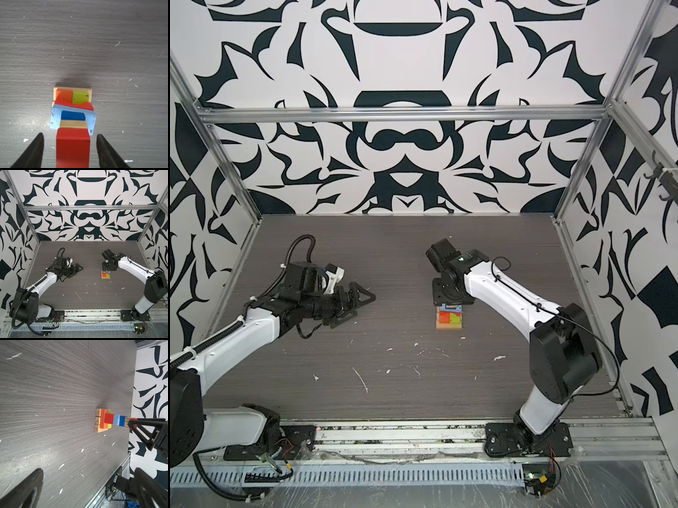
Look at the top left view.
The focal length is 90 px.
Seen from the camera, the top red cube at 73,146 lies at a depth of 8.4 cm.
